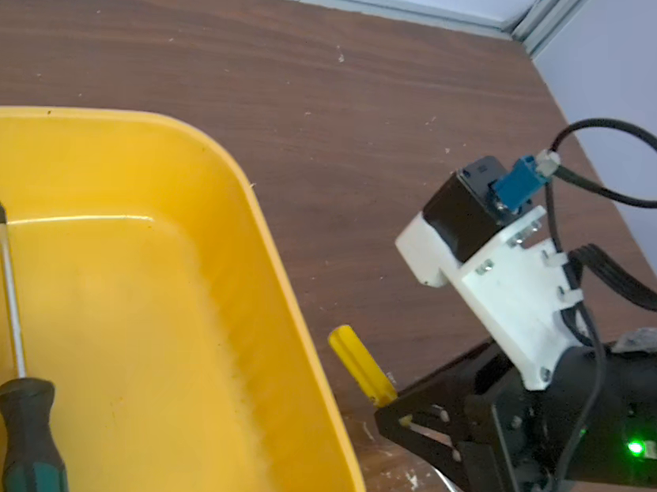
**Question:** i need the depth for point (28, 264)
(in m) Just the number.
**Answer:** 0.273

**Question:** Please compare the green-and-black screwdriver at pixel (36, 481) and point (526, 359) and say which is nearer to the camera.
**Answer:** green-and-black screwdriver at pixel (36, 481)

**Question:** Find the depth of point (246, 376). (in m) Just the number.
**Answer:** 0.295

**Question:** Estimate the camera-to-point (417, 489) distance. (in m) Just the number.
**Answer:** 0.332

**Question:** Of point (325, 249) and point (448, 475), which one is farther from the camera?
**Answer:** point (325, 249)

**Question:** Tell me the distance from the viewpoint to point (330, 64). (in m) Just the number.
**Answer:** 0.543

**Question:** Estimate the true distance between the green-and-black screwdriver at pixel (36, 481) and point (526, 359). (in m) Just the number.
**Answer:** 0.211

